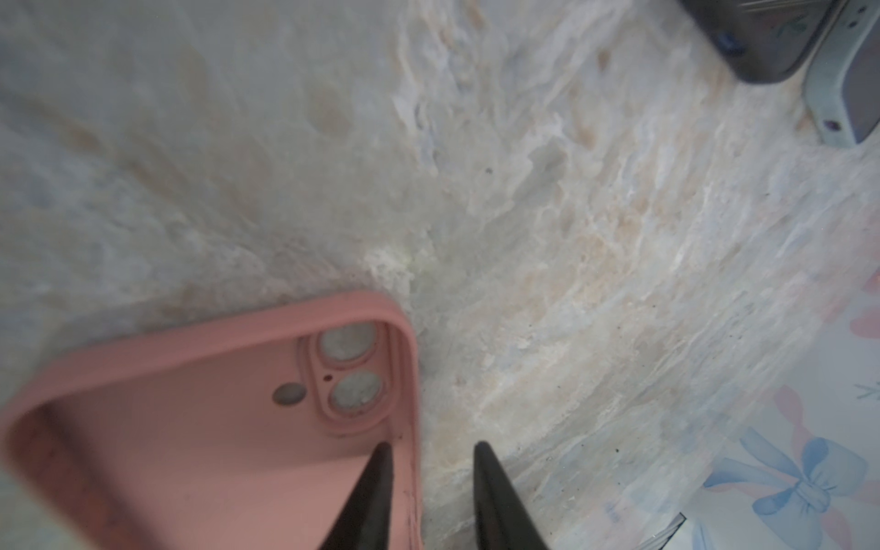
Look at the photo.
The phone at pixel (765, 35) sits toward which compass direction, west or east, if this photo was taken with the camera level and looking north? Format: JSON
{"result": "east"}
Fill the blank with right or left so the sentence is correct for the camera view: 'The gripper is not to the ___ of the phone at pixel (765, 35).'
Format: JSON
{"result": "right"}
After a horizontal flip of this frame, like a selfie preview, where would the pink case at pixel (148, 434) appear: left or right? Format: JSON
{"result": "right"}
